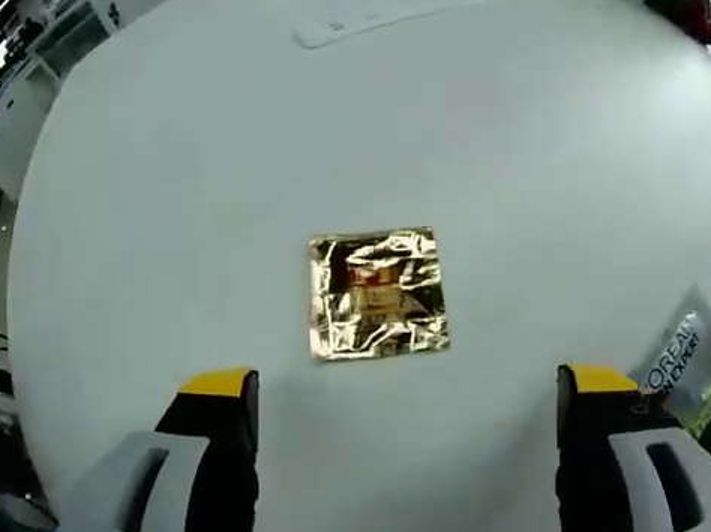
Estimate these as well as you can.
The gold packet is approximately 6.1 centimeters in width.
In this image, the depth of the gold packet is roughly 14.9 centimeters.
